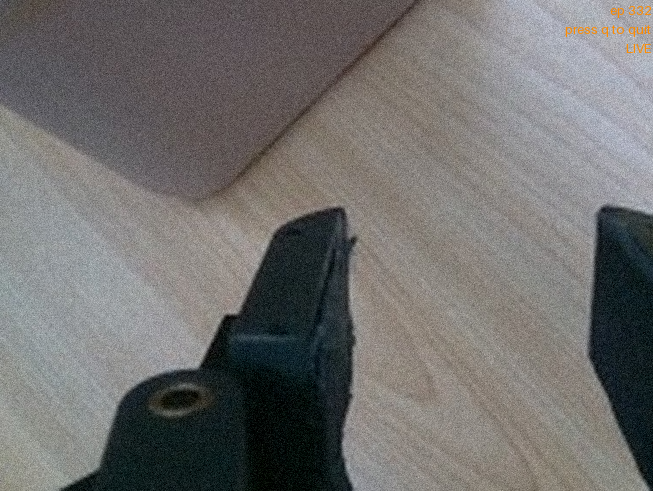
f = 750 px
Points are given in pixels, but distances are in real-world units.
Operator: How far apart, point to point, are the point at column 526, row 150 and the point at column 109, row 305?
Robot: 14.1 centimeters.
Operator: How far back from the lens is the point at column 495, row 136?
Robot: 23.3 centimeters.
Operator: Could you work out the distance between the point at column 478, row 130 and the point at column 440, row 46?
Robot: 3.2 centimeters.
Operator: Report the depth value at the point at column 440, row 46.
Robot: 24.2 centimeters.
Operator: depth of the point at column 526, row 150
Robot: 23.0 centimeters.
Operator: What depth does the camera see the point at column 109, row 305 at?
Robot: 24.8 centimeters.
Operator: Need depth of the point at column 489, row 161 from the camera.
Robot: 23.2 centimeters.
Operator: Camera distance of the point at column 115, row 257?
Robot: 25.1 centimeters.
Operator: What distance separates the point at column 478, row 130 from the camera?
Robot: 23.4 centimeters.
